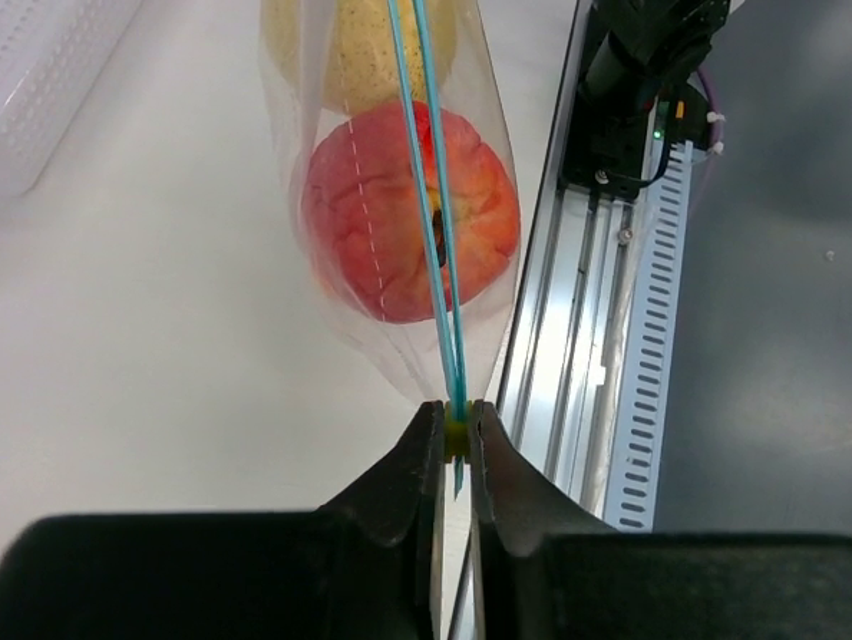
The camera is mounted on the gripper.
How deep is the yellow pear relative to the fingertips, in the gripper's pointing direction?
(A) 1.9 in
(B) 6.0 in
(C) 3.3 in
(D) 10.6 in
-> C
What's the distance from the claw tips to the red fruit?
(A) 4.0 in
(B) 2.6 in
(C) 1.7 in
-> B
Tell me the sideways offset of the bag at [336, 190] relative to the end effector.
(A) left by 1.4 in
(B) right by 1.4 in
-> A
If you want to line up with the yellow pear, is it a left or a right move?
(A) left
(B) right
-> A
